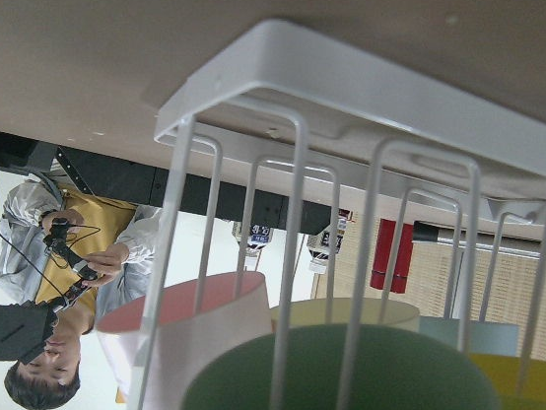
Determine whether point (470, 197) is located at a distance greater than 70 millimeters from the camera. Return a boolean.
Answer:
True
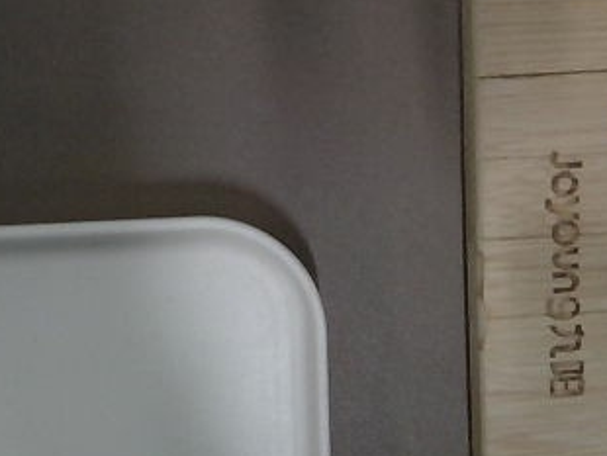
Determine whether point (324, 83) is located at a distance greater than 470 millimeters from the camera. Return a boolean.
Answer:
False
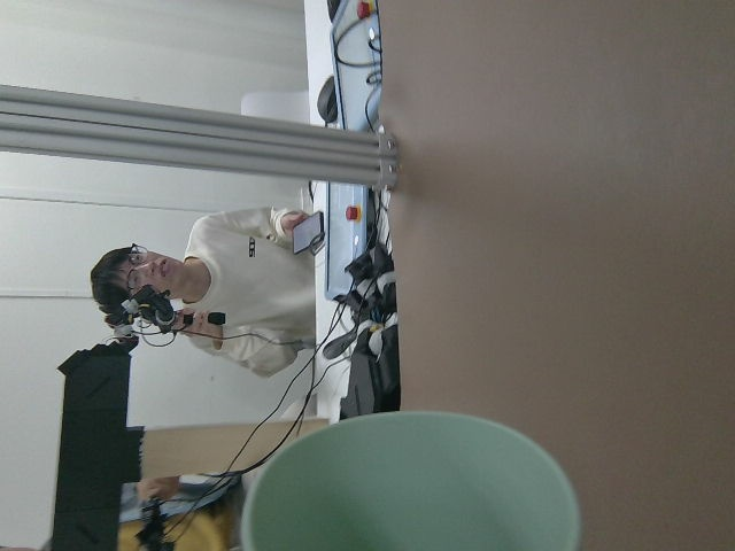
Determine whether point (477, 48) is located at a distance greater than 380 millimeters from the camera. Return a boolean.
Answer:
True
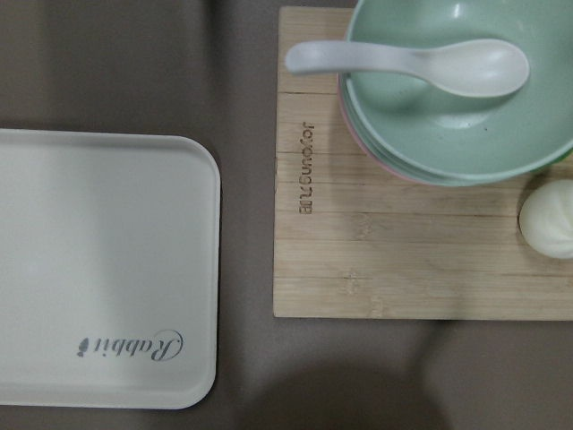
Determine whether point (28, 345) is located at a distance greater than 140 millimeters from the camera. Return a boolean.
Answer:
True
